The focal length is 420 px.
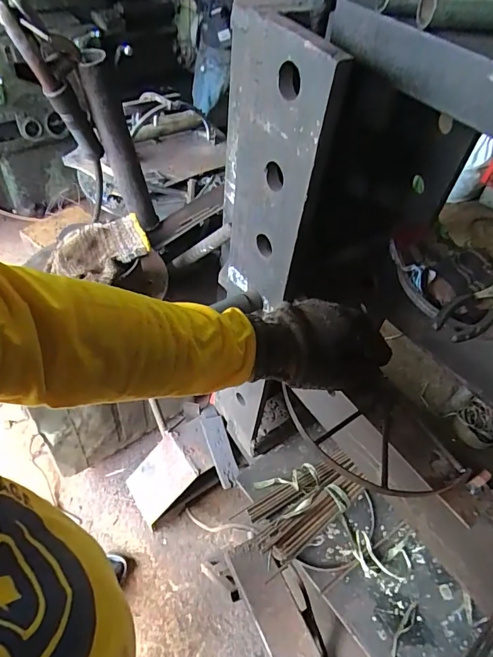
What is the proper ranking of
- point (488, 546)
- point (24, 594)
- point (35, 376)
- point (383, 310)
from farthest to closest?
point (383, 310), point (488, 546), point (35, 376), point (24, 594)

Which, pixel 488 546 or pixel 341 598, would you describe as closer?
pixel 488 546

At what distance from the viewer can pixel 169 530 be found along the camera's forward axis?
1.24 meters

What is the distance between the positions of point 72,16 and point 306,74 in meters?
1.95

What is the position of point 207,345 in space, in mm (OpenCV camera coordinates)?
(-35, 16, 376)

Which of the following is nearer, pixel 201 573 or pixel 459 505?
pixel 459 505

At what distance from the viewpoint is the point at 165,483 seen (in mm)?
1170

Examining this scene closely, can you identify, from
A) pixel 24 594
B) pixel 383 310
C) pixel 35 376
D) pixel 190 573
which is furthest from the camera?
pixel 190 573

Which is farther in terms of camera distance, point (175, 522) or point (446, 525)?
point (175, 522)

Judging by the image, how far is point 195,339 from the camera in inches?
14.64

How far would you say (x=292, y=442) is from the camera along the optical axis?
3.405 ft

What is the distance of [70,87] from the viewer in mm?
604

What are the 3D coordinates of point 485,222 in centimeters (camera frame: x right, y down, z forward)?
(130.6, -57.3, 231.7)

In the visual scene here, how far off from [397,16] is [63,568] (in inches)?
20.65

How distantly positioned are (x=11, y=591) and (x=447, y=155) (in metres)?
0.67

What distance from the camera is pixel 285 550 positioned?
85.8 centimetres

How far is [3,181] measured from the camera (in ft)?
6.93

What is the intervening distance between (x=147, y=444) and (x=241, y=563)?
1.911ft

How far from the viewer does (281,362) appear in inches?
16.64

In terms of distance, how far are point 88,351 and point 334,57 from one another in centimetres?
30.0

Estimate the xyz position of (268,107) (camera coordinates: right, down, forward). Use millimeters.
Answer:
(22, -218, 425)

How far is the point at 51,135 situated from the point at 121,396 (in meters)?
1.98

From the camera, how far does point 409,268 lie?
22.83 inches
